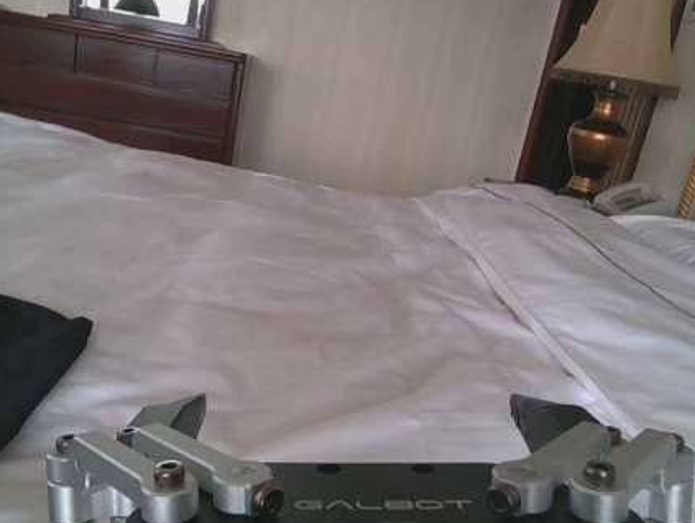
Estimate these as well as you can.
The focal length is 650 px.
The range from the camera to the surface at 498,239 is 112cm.
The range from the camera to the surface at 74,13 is 320cm.
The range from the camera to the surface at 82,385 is 52cm.
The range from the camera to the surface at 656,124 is 240cm.
